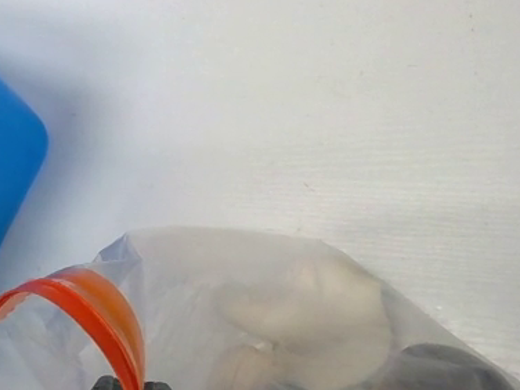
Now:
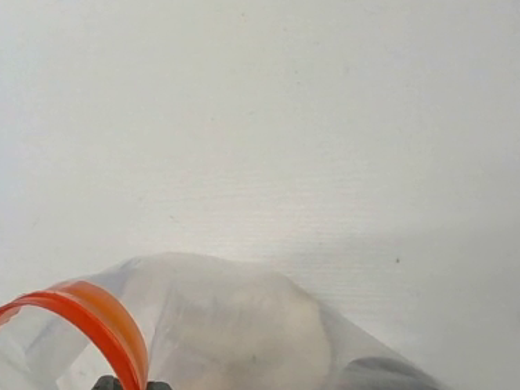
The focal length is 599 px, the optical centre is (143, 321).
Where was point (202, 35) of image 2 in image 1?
out of view
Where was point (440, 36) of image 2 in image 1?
out of view
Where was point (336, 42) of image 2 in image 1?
out of view
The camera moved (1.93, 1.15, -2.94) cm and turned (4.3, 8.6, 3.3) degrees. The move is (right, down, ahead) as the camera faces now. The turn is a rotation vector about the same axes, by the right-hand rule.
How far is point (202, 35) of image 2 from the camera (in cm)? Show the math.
Match in image 1: out of view, so can't triangulate
Depth: about 43.1 cm
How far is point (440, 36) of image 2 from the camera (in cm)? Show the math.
Match in image 1: out of view, so can't triangulate
Depth: about 36.4 cm
